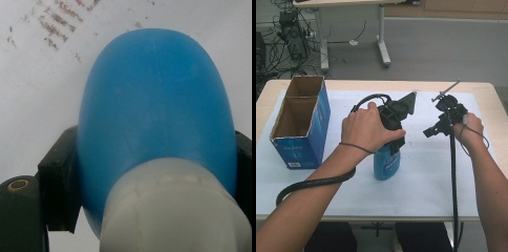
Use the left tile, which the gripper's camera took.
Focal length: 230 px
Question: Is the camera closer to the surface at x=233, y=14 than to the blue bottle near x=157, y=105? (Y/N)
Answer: N

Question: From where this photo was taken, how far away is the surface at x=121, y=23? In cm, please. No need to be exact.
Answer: Looks like 21 cm.

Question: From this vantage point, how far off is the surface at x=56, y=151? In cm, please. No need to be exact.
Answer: I'd estimate 9 cm.

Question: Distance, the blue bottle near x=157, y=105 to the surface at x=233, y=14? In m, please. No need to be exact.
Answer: ~0.19 m

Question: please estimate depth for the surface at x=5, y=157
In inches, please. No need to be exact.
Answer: It's 9 in away.

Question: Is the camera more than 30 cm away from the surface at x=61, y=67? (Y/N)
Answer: N

